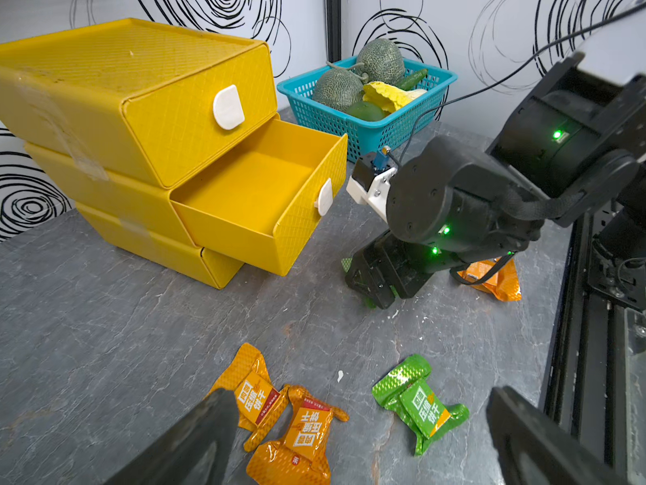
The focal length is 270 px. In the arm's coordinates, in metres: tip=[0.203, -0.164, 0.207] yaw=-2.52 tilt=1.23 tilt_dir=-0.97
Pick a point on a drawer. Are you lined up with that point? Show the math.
Drawer: at (246, 209)
Spot straight below the gripper: (351, 473)
Error right in the picture ≈ -0.137 m
Error up in the picture ≈ 0.236 m
Picture right, in the arm's axes = (cos(yaw), sin(yaw)) = (cos(-2.52), sin(-2.52)) = (-0.813, -0.582)
Picture up, in the arm's axes = (-sin(yaw), cos(yaw)) = (0.582, -0.813)
Move = error right * picture right + error up * picture up = -0.137 * (-0.813, -0.582) + 0.236 * (0.582, -0.813) = (0.249, -0.112) m
Goal = tip + move = (0.203, -0.164) + (0.249, -0.112) = (0.452, -0.276) m
Distance to move = sqrt(0.249^2 + (-0.112)^2) = 0.273 m
Lined up (within 0.02 m)? 0.273 >= 0.02, so no
